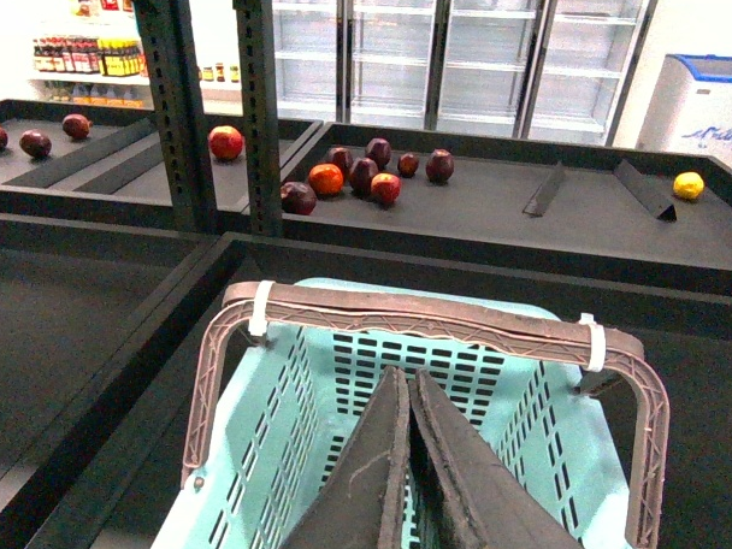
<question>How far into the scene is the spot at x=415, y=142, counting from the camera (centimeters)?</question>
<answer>About 154.4 centimeters</answer>
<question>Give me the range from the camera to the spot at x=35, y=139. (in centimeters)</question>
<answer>About 134.1 centimeters</answer>
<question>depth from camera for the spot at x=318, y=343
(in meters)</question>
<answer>About 0.521 meters</answer>
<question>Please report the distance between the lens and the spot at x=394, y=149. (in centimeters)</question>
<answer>About 156.7 centimeters</answer>
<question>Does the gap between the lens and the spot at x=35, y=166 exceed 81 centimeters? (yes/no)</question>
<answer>Yes</answer>
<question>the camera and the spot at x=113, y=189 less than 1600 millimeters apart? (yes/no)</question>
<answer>Yes</answer>
